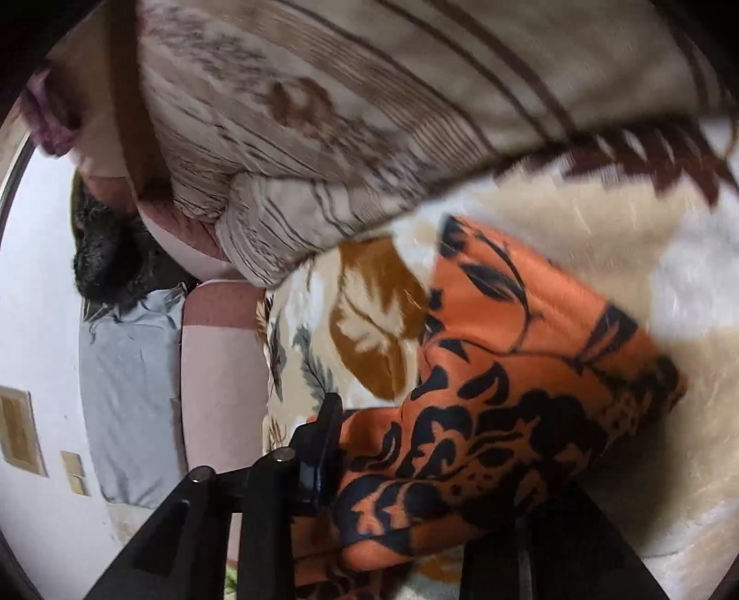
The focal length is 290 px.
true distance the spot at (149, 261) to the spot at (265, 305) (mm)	363
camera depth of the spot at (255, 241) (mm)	335
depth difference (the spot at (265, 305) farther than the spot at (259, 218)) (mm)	248
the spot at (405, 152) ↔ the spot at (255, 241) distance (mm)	274
